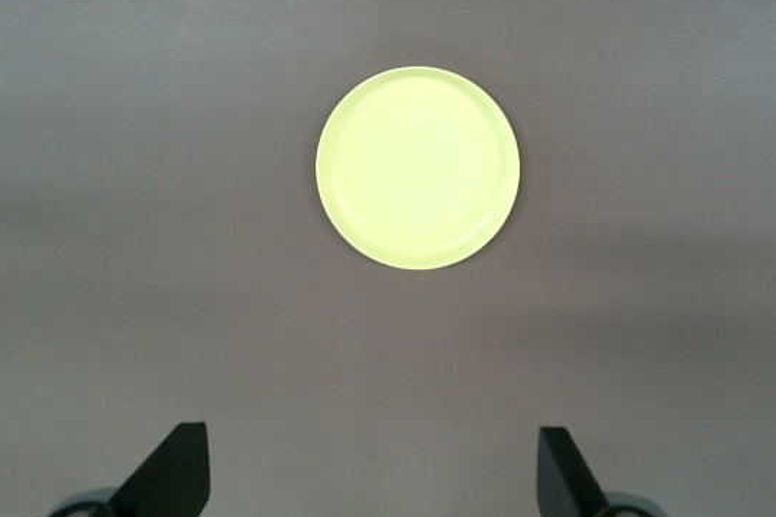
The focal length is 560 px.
the yellow plate near x=417, y=155 distance from lens (cm) = 52.2
the yellow plate near x=417, y=155 breadth (cm) = 18.7
